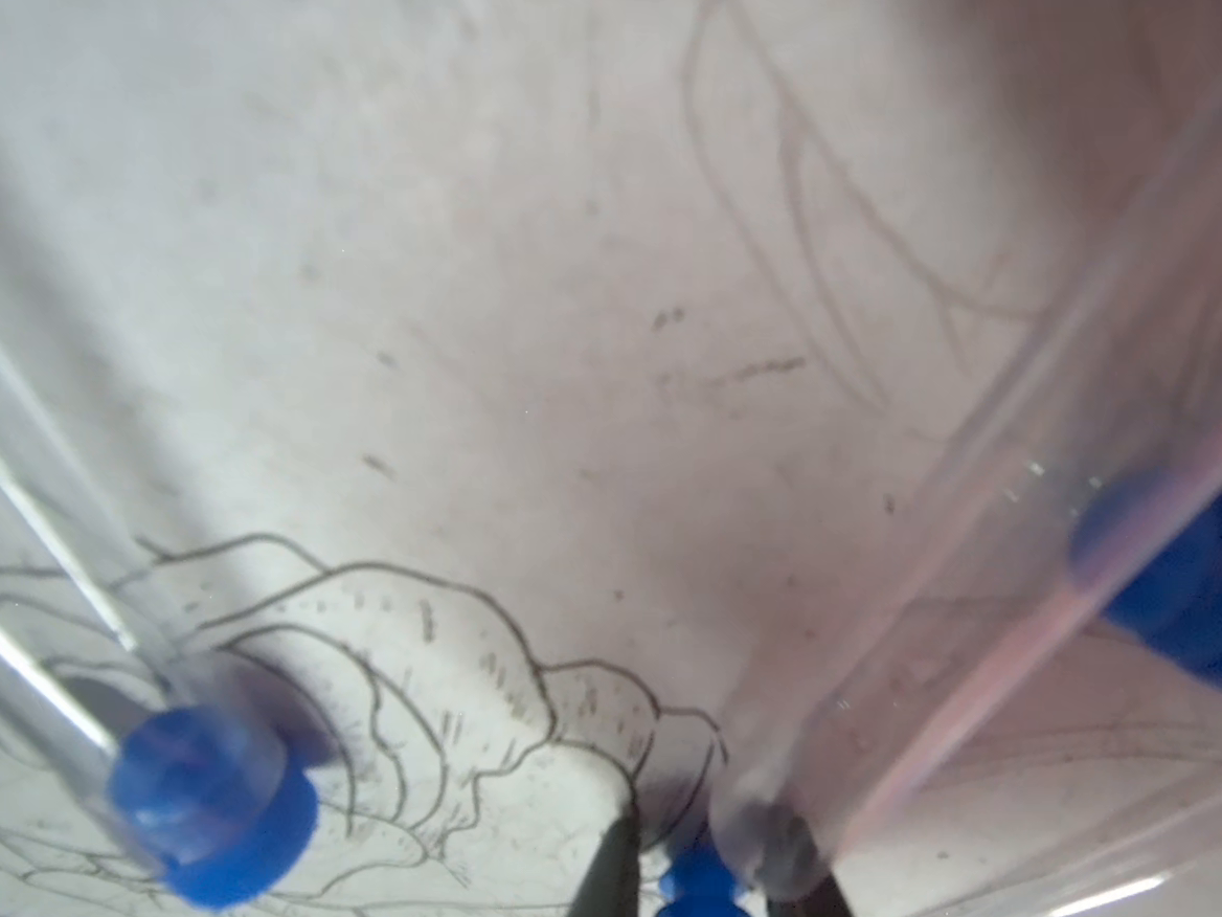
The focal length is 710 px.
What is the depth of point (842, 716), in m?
0.081
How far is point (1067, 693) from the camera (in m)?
0.078
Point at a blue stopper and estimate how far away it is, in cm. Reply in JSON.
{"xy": [227, 831], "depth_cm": 7.4}
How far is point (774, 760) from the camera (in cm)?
8.6
